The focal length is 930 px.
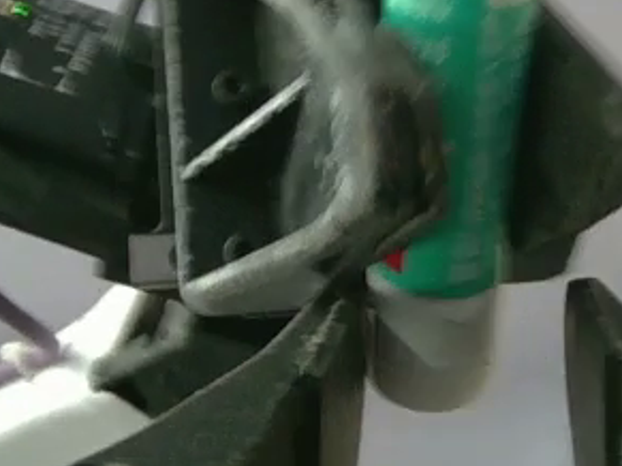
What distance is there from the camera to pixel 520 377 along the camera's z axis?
0.78 metres

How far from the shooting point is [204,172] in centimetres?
16.4

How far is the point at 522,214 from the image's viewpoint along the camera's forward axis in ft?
0.39

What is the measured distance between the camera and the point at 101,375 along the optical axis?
13.19 inches

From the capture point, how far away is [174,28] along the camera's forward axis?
0.574 ft

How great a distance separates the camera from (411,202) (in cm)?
10.3

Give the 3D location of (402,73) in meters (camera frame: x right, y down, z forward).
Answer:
(0.011, -0.018, 0.106)

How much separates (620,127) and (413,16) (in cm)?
2.8

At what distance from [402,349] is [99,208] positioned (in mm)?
153

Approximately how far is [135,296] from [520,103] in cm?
24.0

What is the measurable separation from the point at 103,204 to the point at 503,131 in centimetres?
17.2

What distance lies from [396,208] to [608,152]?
0.081ft

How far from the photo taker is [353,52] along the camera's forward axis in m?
0.11

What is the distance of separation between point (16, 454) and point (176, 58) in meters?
0.25

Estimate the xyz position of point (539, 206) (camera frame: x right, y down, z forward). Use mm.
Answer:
(29, -3, 114)

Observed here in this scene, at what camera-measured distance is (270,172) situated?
6.15 inches

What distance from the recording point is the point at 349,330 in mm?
123

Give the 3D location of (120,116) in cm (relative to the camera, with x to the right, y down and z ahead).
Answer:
(-4.8, -3.0, 25.1)
